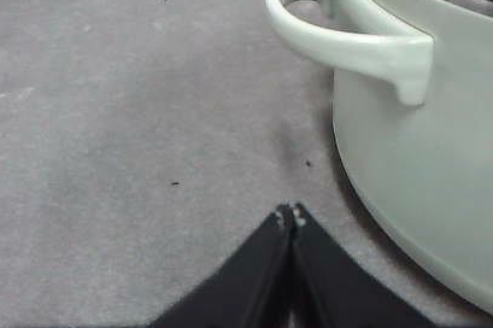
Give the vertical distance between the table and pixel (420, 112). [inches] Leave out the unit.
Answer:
3.8
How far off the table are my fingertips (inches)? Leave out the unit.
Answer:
4.1
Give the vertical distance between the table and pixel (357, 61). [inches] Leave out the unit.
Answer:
4.6
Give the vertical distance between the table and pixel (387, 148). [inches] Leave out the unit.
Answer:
2.8
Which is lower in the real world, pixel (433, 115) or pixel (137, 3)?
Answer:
pixel (137, 3)
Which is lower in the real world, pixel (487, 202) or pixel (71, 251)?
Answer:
pixel (71, 251)
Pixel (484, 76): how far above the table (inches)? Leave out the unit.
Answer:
4.6
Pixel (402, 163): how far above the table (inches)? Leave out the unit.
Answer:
2.7
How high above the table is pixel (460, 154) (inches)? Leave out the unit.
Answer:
3.4
